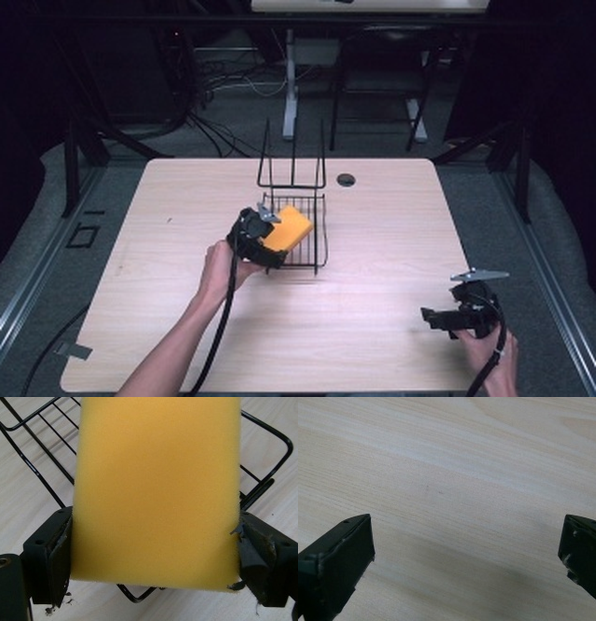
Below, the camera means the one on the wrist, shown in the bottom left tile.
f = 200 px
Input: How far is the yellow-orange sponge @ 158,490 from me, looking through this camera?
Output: Roughly 82 mm.
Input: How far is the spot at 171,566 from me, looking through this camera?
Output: Roughly 81 mm.
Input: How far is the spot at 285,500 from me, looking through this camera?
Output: Roughly 190 mm.
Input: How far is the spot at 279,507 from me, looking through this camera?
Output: Roughly 187 mm.
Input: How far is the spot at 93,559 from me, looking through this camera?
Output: Roughly 81 mm.
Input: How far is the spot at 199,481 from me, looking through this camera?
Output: Roughly 83 mm.
